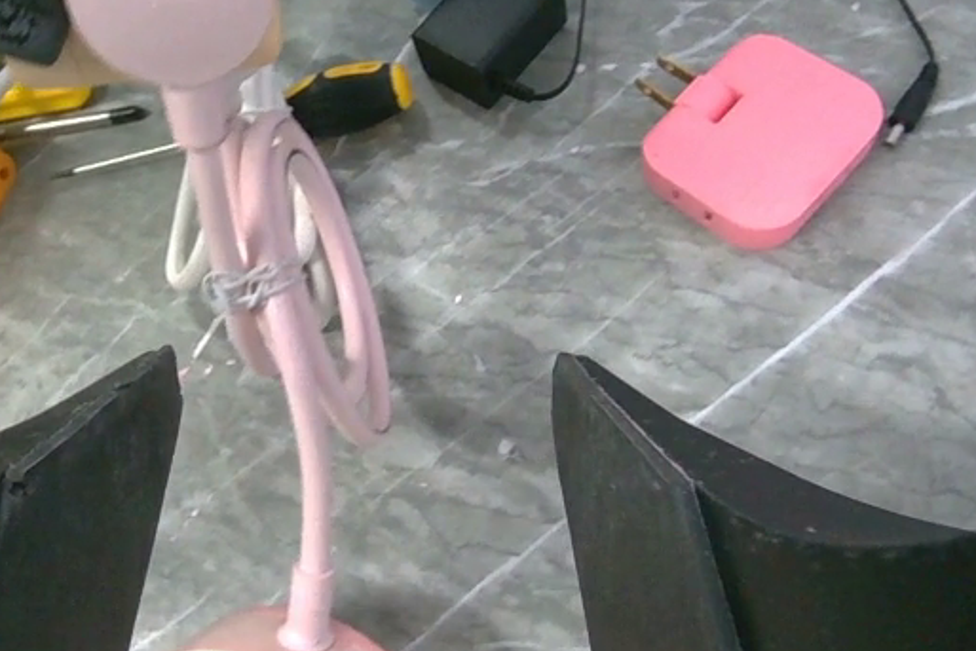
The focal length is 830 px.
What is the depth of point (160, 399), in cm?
14.0
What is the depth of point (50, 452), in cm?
9.6
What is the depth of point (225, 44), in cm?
14.8
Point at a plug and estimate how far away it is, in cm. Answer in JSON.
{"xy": [494, 21], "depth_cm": 29.6}
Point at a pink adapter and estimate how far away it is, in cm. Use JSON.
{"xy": [762, 139], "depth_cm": 26.3}
